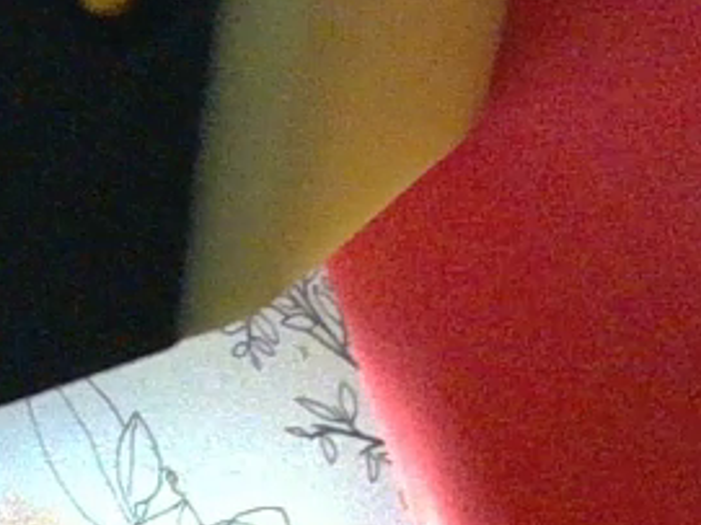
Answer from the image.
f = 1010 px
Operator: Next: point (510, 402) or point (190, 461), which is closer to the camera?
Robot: point (510, 402)
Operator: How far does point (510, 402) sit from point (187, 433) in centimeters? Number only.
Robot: 4
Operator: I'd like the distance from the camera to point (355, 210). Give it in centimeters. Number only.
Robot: 6
